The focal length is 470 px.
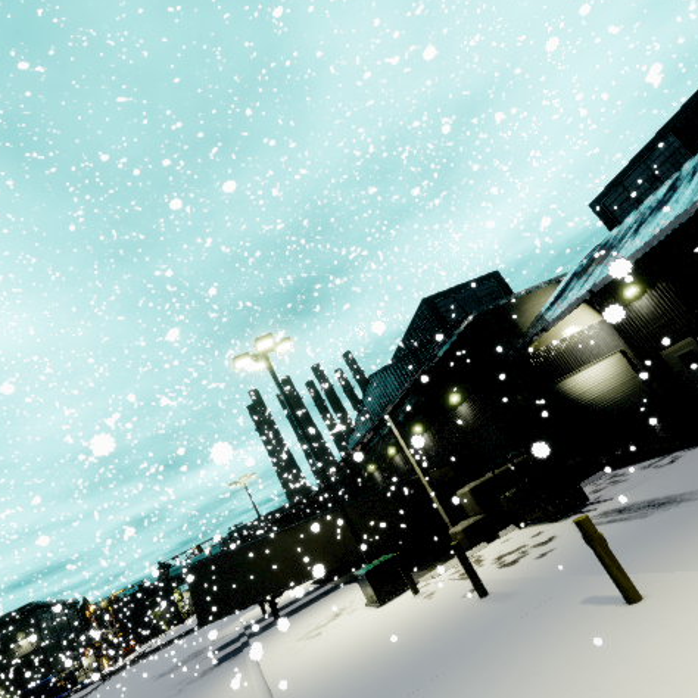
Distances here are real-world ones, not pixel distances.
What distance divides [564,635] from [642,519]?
5151mm

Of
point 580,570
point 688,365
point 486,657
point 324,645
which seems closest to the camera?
point 486,657

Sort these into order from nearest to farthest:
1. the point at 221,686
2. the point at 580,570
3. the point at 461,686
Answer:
the point at 461,686 → the point at 580,570 → the point at 221,686

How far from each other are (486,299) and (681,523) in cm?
1834

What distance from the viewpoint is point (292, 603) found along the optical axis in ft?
87.1

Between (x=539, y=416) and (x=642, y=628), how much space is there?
586 inches

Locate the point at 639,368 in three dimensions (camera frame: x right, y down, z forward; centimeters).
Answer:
(1263, 106, 2202)

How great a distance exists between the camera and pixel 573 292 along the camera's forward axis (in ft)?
60.3

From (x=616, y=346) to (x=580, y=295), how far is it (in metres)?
7.32

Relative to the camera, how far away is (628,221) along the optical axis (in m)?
20.1

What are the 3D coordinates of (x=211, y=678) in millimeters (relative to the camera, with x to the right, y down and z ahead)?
(-5541, 13251, 17225)

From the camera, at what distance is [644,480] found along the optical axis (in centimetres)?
1358

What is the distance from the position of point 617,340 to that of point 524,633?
18.9 m

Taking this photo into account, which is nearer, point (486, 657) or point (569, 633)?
point (569, 633)

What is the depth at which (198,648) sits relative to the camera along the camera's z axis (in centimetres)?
3108

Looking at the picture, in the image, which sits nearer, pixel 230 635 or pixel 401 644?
pixel 401 644

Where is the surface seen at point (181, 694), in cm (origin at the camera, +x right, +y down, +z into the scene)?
(-667, 1380, 1693)

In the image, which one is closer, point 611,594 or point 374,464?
point 611,594

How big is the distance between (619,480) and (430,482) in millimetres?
5848

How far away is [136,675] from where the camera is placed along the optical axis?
35.3m

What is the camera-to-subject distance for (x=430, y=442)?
28184 mm

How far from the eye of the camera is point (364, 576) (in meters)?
13.9

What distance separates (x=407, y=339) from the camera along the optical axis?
27560mm
